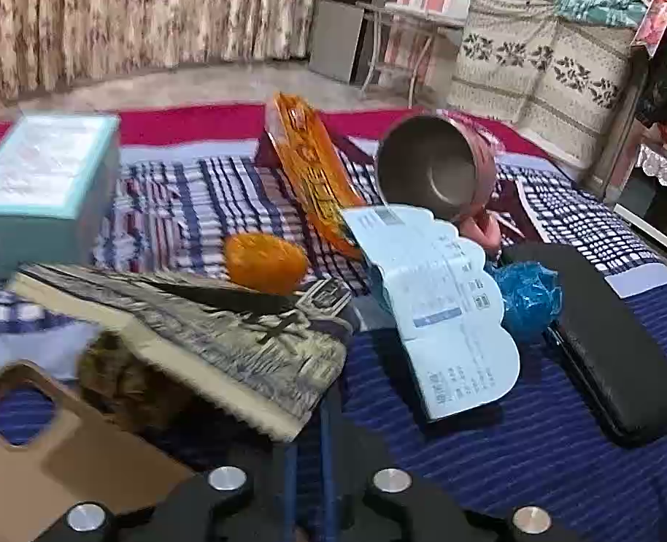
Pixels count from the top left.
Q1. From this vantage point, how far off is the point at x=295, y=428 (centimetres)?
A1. ~9.4 centimetres

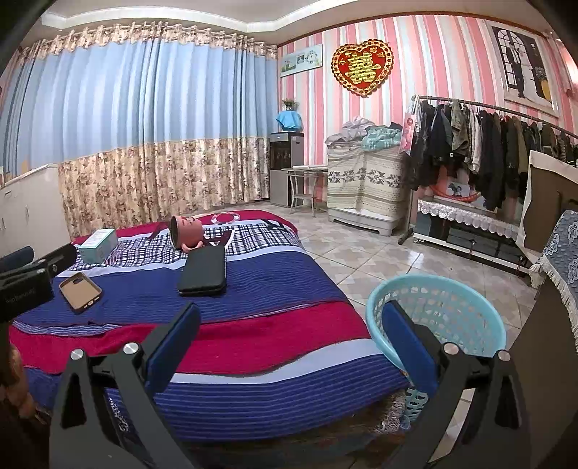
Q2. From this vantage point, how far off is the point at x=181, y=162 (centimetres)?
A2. ~231.0 centimetres

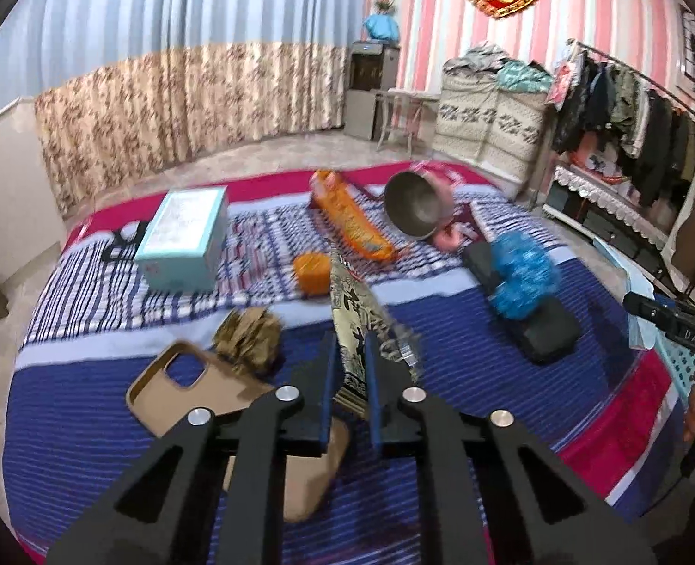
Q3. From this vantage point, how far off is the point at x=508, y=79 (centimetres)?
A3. ~126.7 centimetres

